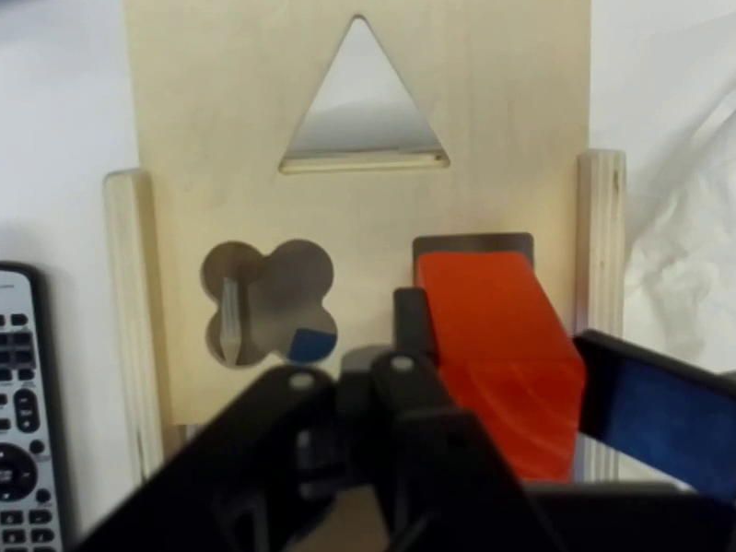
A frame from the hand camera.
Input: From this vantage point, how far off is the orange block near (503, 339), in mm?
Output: About 144 millimetres
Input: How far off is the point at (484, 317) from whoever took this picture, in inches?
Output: About 5.9 inches
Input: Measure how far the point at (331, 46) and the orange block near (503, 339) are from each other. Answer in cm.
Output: About 8.6 centimetres
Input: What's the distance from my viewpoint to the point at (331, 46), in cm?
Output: About 17.1 centimetres
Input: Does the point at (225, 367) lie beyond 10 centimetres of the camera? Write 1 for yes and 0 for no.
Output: 1
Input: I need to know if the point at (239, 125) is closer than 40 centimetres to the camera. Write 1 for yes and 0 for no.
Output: 1
